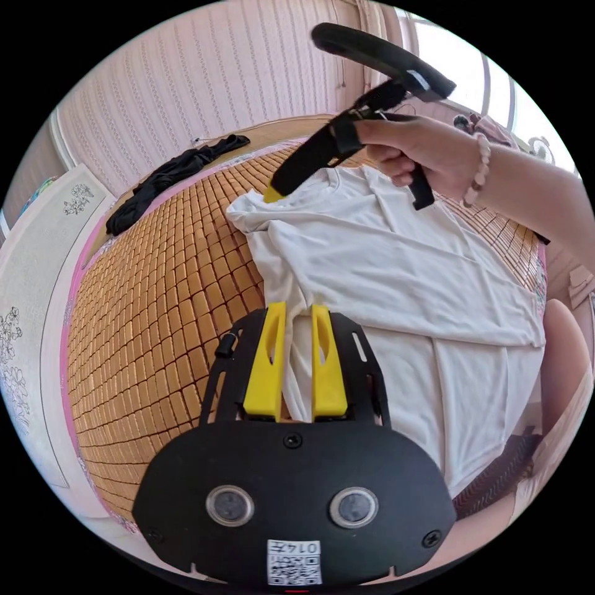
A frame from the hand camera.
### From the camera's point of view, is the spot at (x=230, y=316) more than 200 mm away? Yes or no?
Yes.

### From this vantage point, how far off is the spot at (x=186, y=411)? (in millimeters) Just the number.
191

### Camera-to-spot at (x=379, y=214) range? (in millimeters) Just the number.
335

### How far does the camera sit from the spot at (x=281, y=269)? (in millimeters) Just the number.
273

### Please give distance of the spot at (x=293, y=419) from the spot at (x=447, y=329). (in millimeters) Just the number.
241

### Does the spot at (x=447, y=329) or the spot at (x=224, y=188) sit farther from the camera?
spot at (x=224, y=188)

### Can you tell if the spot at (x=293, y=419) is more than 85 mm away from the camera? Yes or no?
Yes.

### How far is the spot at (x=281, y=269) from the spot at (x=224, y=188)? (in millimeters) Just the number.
426

